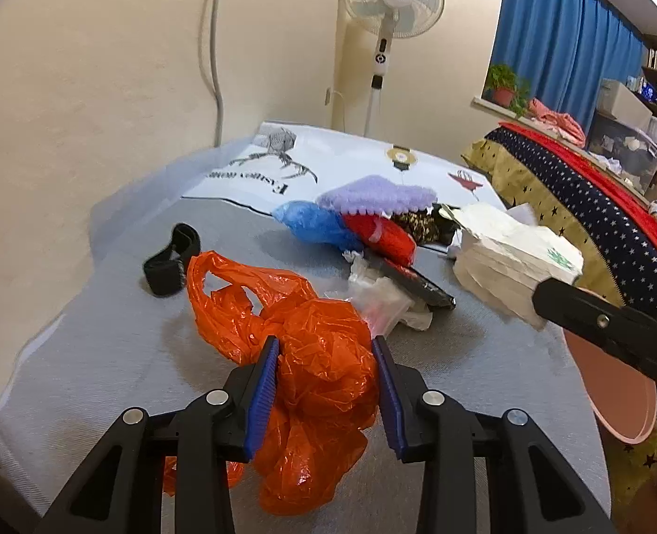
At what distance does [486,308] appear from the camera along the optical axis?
0.250 m

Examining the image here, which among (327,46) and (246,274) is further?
(327,46)

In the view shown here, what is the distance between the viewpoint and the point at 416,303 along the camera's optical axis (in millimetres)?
219

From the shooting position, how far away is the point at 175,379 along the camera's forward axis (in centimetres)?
15.9

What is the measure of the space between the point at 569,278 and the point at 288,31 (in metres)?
0.698

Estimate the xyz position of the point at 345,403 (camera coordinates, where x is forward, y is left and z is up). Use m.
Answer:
(0.099, -0.006, -0.050)

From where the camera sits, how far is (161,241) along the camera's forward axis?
256mm

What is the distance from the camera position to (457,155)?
58.24 inches

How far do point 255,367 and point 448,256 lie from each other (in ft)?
0.889

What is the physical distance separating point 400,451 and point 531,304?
3.92 inches

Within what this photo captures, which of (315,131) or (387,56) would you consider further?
(387,56)

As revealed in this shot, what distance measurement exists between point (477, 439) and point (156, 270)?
22.1 cm

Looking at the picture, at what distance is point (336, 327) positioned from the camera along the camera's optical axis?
122mm

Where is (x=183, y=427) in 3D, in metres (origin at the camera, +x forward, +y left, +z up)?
(0.061, 0.038, -0.042)

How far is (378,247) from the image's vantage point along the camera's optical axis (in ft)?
0.822

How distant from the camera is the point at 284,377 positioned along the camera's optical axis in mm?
104

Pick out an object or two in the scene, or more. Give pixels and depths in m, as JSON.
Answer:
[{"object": "printed white sheet", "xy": [350, 152], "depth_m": 0.505}, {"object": "pale wad", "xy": [514, 265], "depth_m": 0.123}, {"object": "black strap", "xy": [171, 260], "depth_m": 0.208}, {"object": "dark flat packet", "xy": [420, 284], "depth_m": 0.219}, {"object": "crumpled orange plastic bag", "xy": [307, 368], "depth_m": 0.103}, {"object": "grey tabletop", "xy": [91, 364], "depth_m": 0.147}]

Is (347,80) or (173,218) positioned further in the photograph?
(347,80)
